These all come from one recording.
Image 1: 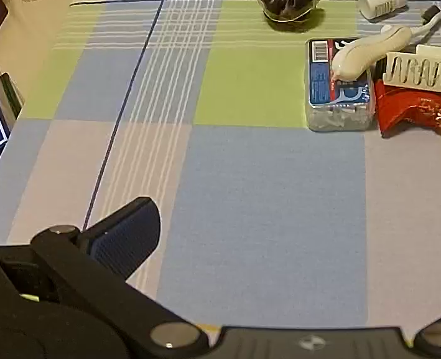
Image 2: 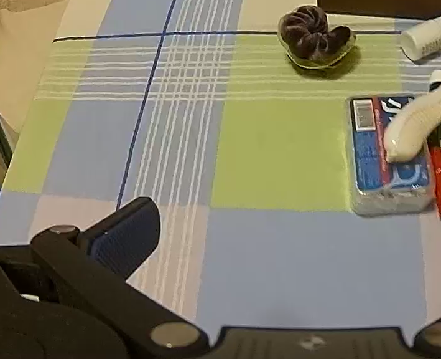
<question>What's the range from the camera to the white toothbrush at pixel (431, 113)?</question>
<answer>The depth is 0.287 m.</answer>
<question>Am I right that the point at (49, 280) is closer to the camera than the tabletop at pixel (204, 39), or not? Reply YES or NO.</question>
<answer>YES.</answer>
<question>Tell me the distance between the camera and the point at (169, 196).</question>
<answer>I'd estimate 0.351 m.</answer>
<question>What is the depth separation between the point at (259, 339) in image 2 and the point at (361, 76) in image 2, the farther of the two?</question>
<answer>By about 0.301 m.</answer>
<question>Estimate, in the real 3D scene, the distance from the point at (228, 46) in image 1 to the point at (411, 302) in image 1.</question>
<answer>Straight line: 0.295 m.</answer>
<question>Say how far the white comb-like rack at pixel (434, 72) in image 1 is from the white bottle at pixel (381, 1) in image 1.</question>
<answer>Close to 0.127 m.</answer>
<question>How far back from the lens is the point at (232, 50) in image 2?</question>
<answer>About 0.406 m.</answer>
